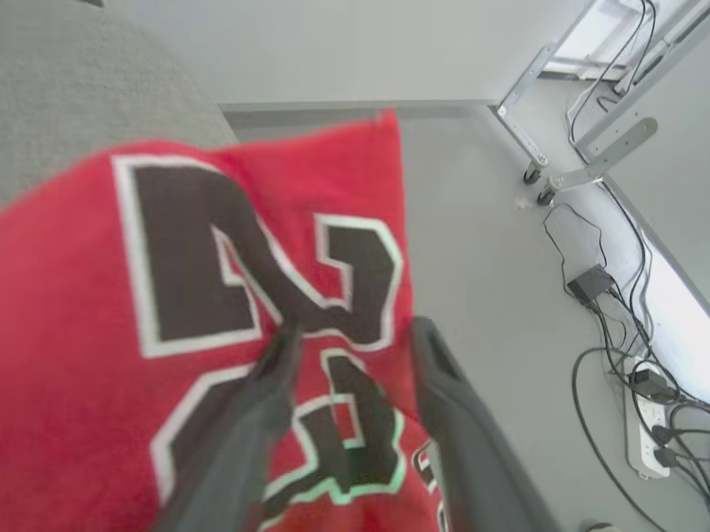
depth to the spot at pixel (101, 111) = 8.7 inches
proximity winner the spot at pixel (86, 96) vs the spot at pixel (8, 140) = The spot at pixel (8, 140)
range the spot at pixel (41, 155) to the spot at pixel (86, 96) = 2.5 inches
